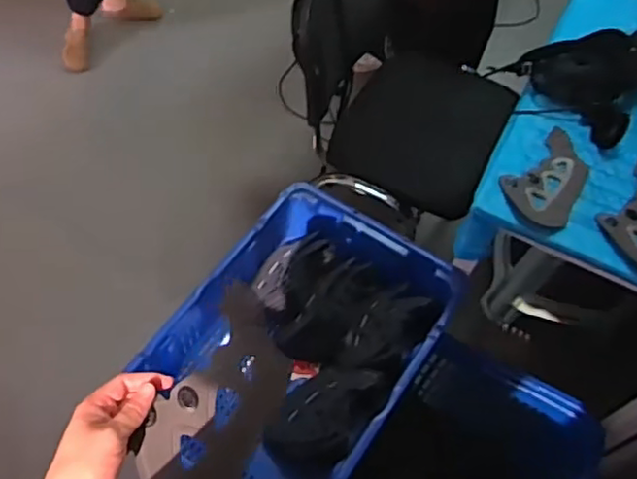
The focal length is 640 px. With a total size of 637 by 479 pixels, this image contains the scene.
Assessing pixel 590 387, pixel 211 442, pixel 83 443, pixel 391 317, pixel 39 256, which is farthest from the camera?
pixel 39 256

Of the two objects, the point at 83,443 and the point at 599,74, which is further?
the point at 599,74

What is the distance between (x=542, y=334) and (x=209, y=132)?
1.23 m

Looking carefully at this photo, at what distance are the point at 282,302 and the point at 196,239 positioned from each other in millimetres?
868

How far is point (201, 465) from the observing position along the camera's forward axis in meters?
0.59

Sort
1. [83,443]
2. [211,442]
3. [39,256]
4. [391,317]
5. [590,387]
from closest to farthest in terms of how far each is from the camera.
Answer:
[83,443] → [211,442] → [391,317] → [590,387] → [39,256]

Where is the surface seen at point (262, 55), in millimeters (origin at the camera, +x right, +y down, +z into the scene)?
(-204, -626, 2206)

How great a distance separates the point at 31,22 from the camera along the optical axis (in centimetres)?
242.1

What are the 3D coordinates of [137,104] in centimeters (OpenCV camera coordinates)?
(-66.9, -49.5, 227.8)

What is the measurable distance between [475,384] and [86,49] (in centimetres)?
187.1

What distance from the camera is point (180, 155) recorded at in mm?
2260

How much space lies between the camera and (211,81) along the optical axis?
88.39 inches

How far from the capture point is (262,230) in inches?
55.24

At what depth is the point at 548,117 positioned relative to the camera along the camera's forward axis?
1.33m

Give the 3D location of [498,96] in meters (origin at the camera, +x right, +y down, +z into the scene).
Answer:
(0.488, -0.402, 1.956)

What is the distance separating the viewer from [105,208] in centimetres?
223.1

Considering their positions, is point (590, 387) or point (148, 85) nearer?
point (590, 387)

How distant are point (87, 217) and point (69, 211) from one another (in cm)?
7.1

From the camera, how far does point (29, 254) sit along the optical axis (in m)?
2.10

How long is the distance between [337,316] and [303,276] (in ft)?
0.38

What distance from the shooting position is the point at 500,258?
2.03m

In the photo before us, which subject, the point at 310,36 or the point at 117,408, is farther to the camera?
the point at 310,36

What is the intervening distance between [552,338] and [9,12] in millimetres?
2268
